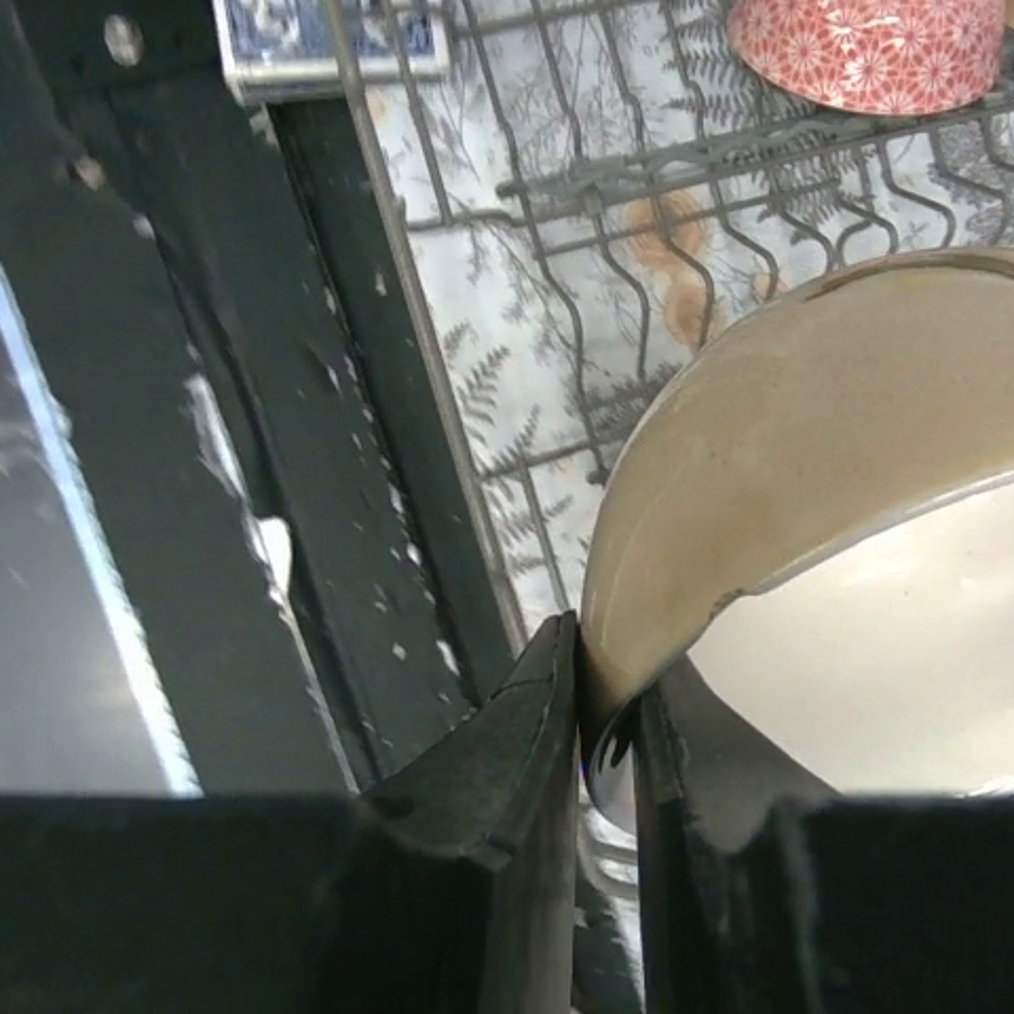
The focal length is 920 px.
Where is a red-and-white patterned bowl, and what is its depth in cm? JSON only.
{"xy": [892, 58], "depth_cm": 34.3}
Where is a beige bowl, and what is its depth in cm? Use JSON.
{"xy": [993, 516], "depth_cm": 17.7}
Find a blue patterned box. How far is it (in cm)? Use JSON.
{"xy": [277, 47], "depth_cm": 36.7}
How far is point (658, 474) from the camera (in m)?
0.12
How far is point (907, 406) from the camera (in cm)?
10.0
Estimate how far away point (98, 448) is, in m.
0.37
